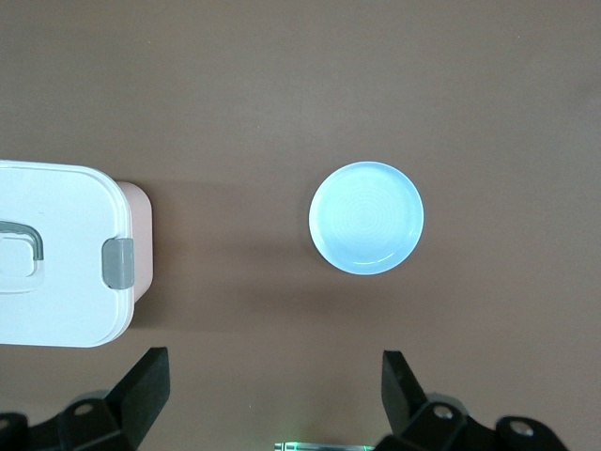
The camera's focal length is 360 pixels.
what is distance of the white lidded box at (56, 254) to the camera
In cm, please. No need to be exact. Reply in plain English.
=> Maybe 46 cm.
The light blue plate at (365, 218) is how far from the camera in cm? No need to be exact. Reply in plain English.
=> It's roughly 60 cm from the lens.
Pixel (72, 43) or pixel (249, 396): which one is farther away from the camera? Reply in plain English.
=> Pixel (249, 396) is more distant.
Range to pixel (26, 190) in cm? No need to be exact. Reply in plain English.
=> It's 44 cm away.
